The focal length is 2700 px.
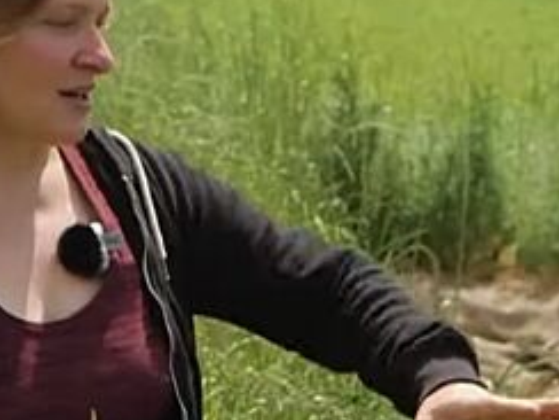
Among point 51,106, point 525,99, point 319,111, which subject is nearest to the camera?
point 51,106

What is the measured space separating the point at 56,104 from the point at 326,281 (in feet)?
1.43

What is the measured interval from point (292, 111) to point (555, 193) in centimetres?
176

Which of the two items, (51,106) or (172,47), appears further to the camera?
(172,47)

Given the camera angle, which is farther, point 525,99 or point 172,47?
point 525,99

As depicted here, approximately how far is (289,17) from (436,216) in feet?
8.11

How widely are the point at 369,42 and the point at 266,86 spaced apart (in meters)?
6.66

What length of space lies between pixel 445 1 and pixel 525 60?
14.9 ft

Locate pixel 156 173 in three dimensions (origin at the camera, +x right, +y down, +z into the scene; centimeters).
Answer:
(-12, -4, 270)

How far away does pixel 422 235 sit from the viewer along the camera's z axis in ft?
34.2

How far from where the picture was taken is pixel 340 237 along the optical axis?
7.88 m

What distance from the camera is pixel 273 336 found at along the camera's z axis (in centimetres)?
284

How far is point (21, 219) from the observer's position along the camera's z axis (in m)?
2.56

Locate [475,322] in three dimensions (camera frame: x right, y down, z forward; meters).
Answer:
(0.75, 0.43, 10.34)

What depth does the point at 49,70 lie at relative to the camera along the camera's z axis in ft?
8.20

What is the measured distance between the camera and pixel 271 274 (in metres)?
2.79

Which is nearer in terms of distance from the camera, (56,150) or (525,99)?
(56,150)

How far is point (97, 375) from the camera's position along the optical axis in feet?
8.24

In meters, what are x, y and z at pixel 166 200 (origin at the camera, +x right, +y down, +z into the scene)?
(-0.11, -0.01, 2.69)

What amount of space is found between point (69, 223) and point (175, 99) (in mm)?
5908

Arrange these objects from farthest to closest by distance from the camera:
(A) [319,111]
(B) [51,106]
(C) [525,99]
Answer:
(C) [525,99], (A) [319,111], (B) [51,106]

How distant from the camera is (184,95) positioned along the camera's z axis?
8.95 meters

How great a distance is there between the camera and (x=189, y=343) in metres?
2.65
